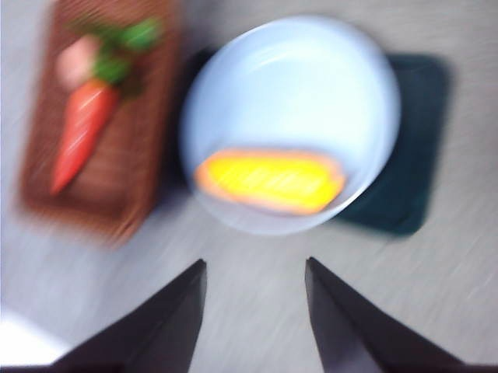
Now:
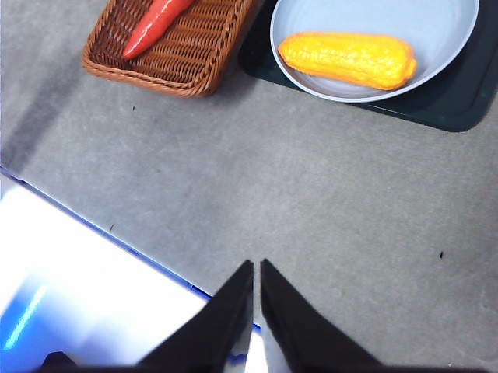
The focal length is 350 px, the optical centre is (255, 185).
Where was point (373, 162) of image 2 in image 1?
hidden
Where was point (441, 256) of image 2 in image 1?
out of view
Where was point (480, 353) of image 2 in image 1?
out of view
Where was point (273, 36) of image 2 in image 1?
[196, 154]
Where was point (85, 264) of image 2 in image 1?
out of view
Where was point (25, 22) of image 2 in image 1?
out of view
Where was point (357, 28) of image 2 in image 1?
[280, 126]
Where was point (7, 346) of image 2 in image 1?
out of view
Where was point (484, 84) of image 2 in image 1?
[419, 183]
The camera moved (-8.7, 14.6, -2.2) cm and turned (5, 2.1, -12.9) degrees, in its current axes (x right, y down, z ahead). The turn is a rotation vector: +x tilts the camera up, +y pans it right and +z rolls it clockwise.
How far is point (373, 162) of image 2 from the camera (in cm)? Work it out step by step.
Match in image 1: hidden, so can't triangulate
Estimated depth: about 33.6 cm
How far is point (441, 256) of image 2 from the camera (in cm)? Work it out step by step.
Match in image 1: out of view, so can't triangulate
Estimated depth: about 29.5 cm
